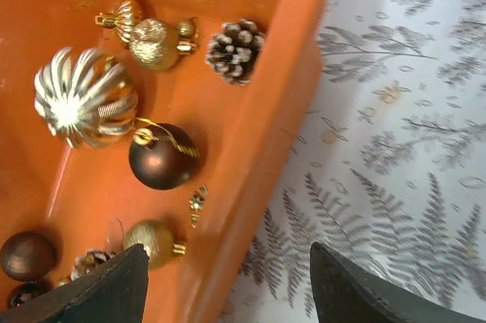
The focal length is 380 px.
A sideways reach starts at the dark brown ball near (27, 258) and ends at the gold ribbed ball near (153, 234). Which image direction is that, left or right?
=> right
Which side of the dark brown ball near (27, 258) would I tap, left or right as seen in the image, to move it farther from the gold ribbed ball near (153, 234)?
=> right
